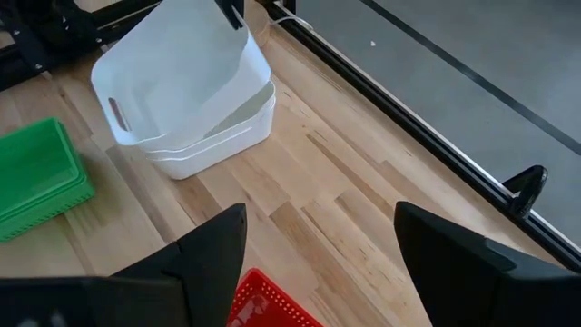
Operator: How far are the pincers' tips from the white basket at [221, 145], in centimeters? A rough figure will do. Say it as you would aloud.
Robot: Thirty-three centimetres
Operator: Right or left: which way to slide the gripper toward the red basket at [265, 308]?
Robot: Left
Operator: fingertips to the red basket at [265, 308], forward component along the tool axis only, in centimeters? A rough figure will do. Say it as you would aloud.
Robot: Seventeen centimetres
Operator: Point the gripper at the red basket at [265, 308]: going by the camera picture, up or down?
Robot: Down
